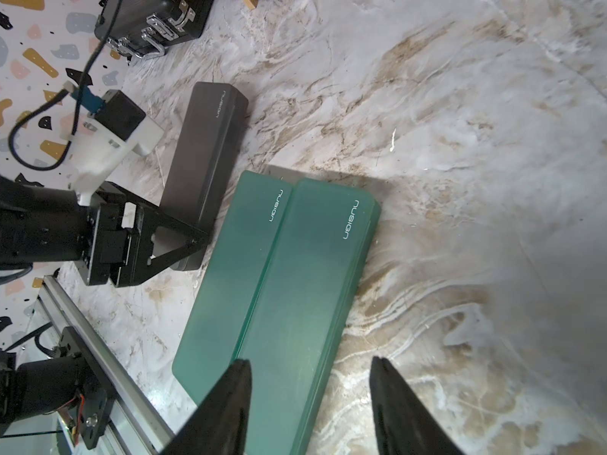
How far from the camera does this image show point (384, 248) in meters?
0.19

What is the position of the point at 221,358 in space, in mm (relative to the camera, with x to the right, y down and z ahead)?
(-69, 103, 218)

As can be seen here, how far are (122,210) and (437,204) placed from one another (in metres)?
0.24

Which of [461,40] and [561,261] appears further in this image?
[461,40]

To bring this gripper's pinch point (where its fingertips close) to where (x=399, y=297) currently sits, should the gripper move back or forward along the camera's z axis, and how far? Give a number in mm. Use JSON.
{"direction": "forward", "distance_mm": 81}

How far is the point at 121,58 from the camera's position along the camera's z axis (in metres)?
0.60

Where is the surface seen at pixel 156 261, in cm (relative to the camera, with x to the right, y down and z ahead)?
(-13.5, 2.9, 23.9)

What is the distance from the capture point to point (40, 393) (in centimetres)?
33.6

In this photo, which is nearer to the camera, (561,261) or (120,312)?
(561,261)

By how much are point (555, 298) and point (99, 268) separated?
0.31 metres

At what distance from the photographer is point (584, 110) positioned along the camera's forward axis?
14.1 centimetres

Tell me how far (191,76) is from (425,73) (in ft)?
1.18

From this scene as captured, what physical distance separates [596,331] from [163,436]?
0.37 m

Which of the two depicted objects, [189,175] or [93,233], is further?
[189,175]

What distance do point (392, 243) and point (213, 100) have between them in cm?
24.4

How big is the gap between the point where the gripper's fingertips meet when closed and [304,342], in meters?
0.09

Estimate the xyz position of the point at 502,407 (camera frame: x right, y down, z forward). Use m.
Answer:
(0.109, 0.092, 0.136)

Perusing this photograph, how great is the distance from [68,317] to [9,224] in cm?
38.5

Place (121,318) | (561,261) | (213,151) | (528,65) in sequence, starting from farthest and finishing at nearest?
(121,318) → (213,151) → (528,65) → (561,261)

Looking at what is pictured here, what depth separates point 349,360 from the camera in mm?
186

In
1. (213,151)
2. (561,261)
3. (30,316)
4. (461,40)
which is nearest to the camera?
(561,261)

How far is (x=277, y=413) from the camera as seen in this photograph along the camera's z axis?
0.18 m

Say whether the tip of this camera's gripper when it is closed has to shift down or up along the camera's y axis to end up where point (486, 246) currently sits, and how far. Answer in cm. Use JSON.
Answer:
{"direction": "up", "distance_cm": 3.9}

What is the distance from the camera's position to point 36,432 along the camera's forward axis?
0.42m

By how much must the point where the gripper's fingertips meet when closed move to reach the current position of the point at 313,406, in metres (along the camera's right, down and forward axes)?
(0.003, 0.063, 0.079)

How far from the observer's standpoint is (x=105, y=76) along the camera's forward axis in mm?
591

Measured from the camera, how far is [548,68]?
15.4 centimetres
